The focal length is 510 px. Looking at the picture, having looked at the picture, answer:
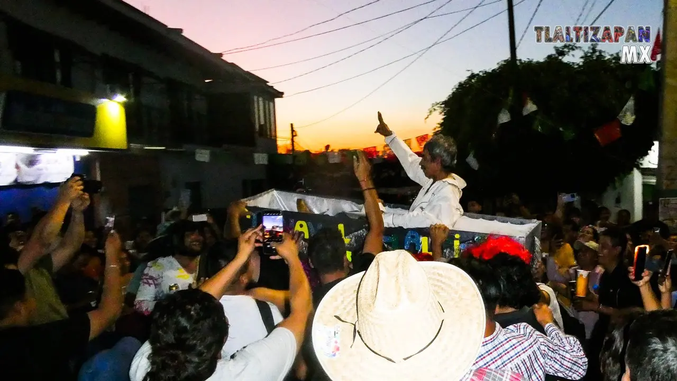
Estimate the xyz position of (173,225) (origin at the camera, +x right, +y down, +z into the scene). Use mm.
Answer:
(-1531, 321, 4727)

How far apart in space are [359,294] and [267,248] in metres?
1.60

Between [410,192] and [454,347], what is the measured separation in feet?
56.8

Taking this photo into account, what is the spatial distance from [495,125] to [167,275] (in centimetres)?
1299

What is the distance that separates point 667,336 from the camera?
177 cm

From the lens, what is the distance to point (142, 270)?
455cm

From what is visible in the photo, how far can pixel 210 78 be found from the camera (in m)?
20.4

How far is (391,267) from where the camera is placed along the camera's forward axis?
180 centimetres

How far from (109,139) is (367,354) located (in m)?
12.8

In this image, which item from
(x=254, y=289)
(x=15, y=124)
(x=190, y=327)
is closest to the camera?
(x=190, y=327)

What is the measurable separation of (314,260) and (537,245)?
2289 millimetres

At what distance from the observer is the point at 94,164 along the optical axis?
41.1ft

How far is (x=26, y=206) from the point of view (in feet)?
33.6

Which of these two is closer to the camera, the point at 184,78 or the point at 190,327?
the point at 190,327

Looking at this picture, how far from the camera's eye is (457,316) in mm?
1915

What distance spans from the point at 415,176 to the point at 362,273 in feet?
8.55

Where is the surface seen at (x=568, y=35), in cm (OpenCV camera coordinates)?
(575, -388, 1275)

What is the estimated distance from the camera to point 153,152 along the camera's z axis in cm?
1549

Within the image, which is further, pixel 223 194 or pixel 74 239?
pixel 223 194

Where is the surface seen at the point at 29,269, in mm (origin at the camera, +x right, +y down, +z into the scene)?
(-2006, 513, 3312)

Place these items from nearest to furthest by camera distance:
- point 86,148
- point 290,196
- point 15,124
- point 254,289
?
point 254,289 → point 290,196 → point 15,124 → point 86,148

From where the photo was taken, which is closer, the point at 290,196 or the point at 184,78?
the point at 290,196

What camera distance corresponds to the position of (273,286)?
4.00m
